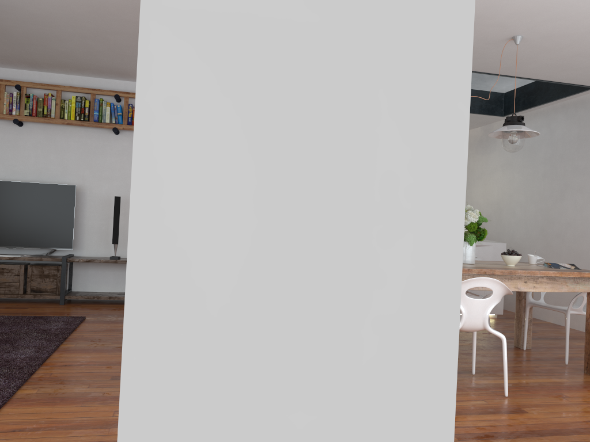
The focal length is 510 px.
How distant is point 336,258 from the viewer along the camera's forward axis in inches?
46.8

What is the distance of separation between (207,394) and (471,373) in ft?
9.40

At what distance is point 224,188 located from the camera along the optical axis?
1.13 m

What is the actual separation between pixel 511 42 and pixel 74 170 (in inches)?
180

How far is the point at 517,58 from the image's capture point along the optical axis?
4441mm

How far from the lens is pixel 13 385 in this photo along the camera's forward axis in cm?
275

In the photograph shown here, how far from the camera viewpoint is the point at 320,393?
1183 millimetres

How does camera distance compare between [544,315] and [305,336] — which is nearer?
[305,336]

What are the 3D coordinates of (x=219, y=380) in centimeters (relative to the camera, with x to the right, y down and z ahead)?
(-17, 35, 113)

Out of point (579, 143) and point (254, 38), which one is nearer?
point (254, 38)

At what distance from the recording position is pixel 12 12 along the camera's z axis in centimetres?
399

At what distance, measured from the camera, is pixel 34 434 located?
2211mm

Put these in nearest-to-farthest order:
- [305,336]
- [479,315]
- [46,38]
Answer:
1. [305,336]
2. [479,315]
3. [46,38]

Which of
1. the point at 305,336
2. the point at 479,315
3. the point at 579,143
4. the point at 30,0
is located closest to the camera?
the point at 305,336

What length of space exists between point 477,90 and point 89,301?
5.35m

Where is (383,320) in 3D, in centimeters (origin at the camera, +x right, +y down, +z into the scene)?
(21, 24, 122)

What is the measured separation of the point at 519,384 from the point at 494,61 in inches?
110

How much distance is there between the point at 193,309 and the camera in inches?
44.0

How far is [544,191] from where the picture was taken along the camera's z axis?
236 inches

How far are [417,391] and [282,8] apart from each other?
37.7 inches

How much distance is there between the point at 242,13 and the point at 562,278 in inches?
127

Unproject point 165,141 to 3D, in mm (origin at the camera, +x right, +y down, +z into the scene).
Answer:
(-279, -171, 1103)
